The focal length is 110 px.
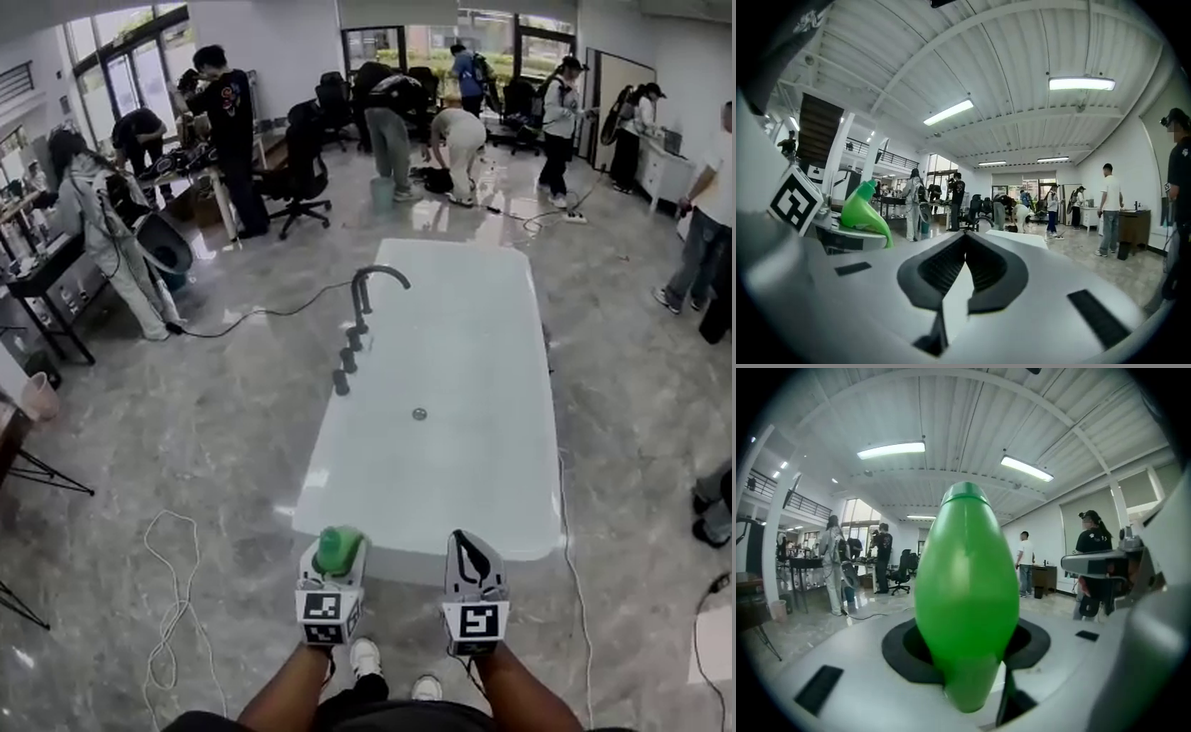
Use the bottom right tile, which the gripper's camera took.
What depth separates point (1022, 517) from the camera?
3993 mm

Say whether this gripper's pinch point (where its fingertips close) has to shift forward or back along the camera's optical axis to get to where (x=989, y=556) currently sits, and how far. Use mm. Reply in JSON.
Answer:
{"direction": "back", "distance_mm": 50}

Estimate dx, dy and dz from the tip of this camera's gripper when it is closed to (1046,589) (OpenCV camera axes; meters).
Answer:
(2.219, 1.024, 2.349)

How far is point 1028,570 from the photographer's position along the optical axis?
2.577m

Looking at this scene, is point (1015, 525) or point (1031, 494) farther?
point (1015, 525)

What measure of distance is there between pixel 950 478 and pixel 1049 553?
3.544 metres

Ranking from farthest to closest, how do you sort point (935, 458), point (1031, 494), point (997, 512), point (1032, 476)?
point (997, 512) → point (1031, 494) → point (1032, 476) → point (935, 458)

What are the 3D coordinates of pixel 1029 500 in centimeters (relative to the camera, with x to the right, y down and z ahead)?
(213.3, -170.5, 309.6)

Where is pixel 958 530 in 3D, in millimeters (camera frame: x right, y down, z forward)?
(-5, -12, 64)

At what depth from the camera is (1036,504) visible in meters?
3.082

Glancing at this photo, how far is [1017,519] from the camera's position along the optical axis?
4.303 meters

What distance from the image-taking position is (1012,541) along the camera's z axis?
464.0 cm

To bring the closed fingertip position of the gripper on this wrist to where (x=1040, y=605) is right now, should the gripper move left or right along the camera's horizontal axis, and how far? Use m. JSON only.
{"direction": "right", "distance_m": 1.643}

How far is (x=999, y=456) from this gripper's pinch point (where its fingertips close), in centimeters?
249.3

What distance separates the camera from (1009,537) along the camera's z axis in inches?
187.97

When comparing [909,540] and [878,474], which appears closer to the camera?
[878,474]

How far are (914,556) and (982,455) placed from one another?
491.2cm

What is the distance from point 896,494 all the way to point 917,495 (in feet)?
2.200

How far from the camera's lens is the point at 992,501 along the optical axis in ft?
11.374

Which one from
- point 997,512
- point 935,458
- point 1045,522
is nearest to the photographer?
point 935,458

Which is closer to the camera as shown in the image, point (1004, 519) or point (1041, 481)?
point (1041, 481)

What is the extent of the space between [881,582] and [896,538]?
11.094 ft

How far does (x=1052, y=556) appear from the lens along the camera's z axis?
9.116 feet

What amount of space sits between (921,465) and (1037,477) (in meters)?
2.703

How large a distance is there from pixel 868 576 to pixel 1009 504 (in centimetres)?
524.9

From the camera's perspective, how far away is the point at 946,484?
2.592m

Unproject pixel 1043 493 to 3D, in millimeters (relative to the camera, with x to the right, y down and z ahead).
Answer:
(2337, -1719, 2581)
